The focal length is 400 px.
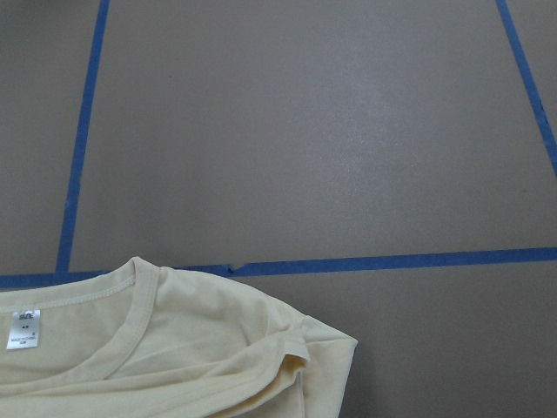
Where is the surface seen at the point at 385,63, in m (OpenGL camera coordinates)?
(0.099, 0.134, -0.373)

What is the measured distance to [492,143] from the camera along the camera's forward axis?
338 millimetres

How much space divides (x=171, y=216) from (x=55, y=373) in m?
0.133

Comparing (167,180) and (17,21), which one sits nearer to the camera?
(167,180)

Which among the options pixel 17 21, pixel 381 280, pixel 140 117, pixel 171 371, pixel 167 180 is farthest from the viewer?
pixel 17 21

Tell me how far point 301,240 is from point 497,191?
16.2 centimetres

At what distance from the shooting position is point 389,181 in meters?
0.326

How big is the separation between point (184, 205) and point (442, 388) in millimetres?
228

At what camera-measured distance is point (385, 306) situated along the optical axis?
0.945ft

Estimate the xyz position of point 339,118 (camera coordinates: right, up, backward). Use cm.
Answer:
(5.2, 7.7, -35.0)

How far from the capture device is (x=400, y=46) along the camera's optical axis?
0.381m

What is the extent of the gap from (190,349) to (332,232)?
133mm

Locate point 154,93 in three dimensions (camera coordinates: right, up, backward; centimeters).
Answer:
(-11.4, 10.4, -36.6)

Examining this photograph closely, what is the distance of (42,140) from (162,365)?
0.222 m

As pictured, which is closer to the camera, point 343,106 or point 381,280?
point 381,280

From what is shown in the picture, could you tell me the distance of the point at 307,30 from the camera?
0.391 meters

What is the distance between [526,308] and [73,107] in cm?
40.3

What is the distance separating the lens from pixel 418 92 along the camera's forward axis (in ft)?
1.179

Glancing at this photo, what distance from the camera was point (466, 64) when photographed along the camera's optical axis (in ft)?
1.216

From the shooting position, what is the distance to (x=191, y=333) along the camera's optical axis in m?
0.283

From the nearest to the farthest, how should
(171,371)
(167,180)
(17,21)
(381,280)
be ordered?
(171,371) < (381,280) < (167,180) < (17,21)

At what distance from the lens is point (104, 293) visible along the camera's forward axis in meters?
0.294
